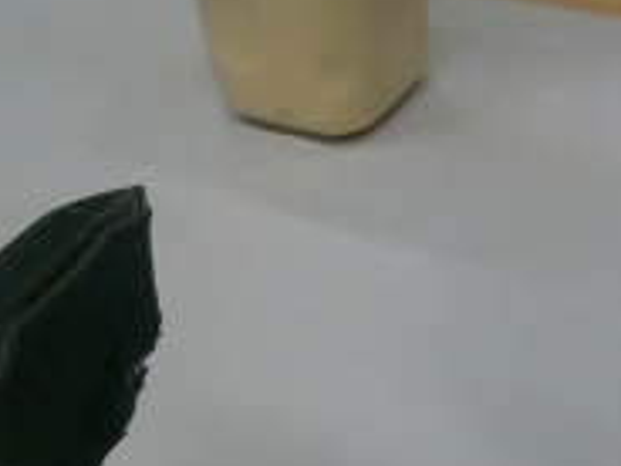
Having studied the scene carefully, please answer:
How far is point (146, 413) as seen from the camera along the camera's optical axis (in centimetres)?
22.4

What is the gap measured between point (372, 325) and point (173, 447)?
0.070 metres

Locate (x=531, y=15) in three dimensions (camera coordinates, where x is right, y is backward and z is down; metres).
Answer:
(0.125, -0.399, -0.123)

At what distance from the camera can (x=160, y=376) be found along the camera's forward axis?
0.769 ft

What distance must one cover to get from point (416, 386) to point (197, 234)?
111 millimetres

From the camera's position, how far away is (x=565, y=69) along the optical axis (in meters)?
0.348

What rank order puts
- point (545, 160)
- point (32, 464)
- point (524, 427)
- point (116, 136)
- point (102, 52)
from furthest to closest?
point (102, 52)
point (116, 136)
point (545, 160)
point (524, 427)
point (32, 464)

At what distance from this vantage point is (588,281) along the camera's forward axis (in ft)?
0.782

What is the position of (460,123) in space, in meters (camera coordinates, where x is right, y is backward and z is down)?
(0.068, -0.323, -0.049)

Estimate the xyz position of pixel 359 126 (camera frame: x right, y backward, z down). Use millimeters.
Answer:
(22, -314, -46)

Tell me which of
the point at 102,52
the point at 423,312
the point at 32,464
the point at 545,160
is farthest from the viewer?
the point at 102,52

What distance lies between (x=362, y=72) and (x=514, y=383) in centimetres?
14.5

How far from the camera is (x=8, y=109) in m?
0.385

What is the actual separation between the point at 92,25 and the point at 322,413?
1.091 feet

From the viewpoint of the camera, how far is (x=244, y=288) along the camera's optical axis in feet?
0.851

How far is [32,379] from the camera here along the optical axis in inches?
2.78

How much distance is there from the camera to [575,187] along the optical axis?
0.277 meters

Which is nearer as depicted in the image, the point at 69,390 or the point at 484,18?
the point at 69,390

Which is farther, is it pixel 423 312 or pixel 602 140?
pixel 602 140

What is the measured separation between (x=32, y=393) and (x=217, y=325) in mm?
178

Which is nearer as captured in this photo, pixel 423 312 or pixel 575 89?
pixel 423 312

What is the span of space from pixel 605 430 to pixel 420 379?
54mm

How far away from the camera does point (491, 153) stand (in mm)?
302
